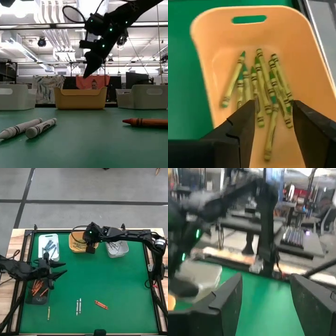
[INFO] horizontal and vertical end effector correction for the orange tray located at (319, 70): right by 6.1 centimeters; up by 0.3 centimeters
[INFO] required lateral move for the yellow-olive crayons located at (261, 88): left
